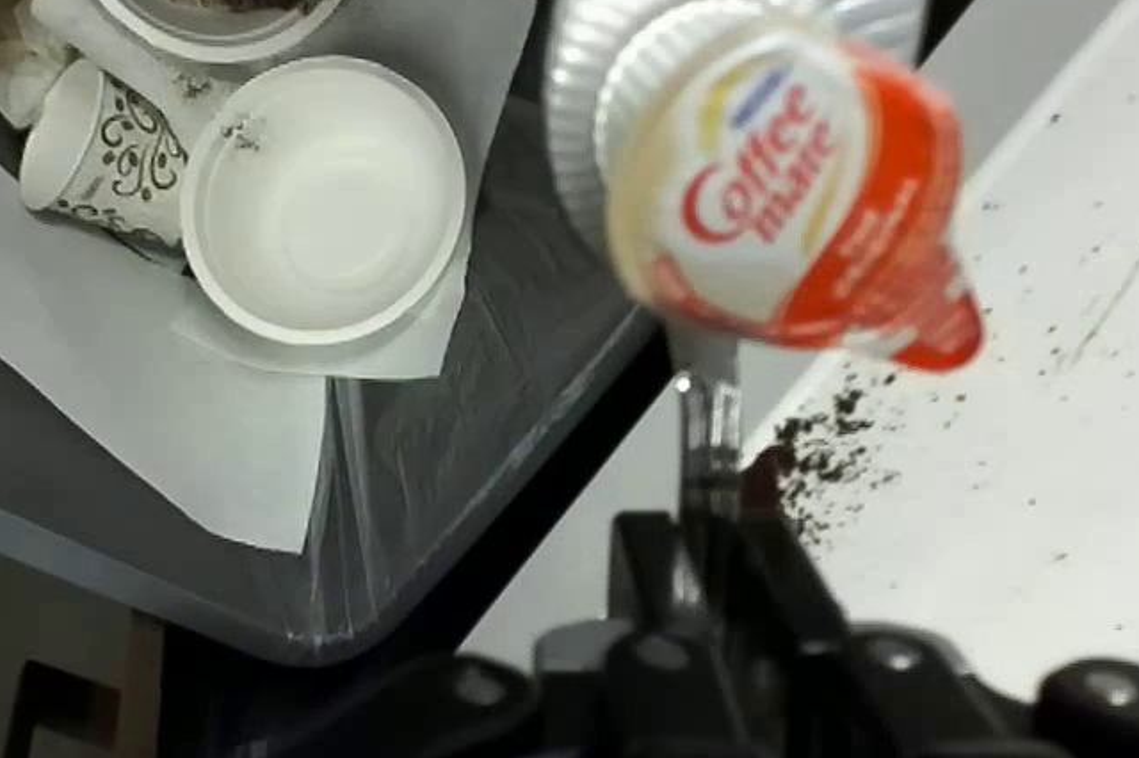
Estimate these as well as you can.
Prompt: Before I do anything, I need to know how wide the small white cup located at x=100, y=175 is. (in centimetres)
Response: 8.6 cm.

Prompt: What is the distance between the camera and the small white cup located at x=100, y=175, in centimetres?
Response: 71.5 cm.

